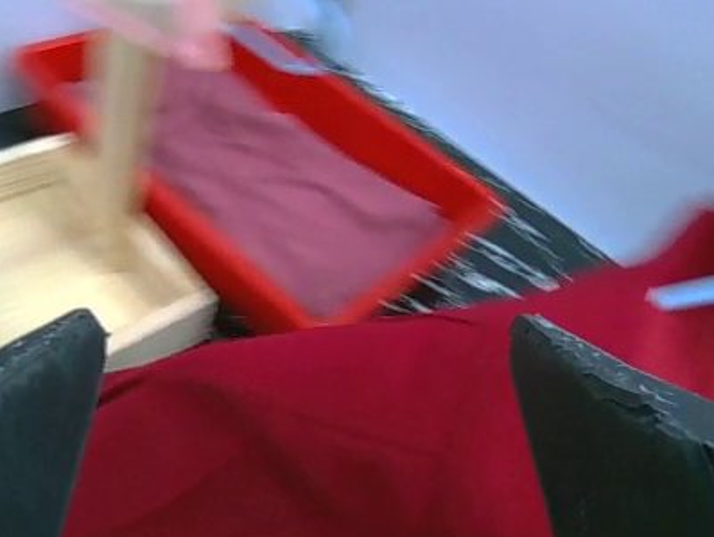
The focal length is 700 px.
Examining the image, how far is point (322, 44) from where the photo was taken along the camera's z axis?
39.87 inches

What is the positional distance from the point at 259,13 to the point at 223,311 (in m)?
0.501

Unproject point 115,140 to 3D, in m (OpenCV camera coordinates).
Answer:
(-0.179, -0.094, 0.504)

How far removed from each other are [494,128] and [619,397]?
86.6 cm

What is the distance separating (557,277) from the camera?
0.791 metres

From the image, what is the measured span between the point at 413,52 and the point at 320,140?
0.839 feet

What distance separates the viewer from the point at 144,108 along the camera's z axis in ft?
1.601

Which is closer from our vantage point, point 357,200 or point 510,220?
point 357,200

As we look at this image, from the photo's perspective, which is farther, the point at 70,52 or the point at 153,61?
the point at 70,52

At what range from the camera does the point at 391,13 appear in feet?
3.132

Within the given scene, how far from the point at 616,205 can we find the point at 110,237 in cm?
60.2

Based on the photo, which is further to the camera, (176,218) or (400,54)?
(400,54)

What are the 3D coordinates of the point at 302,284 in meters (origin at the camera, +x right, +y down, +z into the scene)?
(-0.051, 0.014, 0.647)

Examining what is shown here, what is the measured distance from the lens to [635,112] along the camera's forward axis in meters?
0.809

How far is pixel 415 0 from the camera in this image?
3.034 feet

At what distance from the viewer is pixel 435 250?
0.642 metres

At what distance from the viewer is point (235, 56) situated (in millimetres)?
841
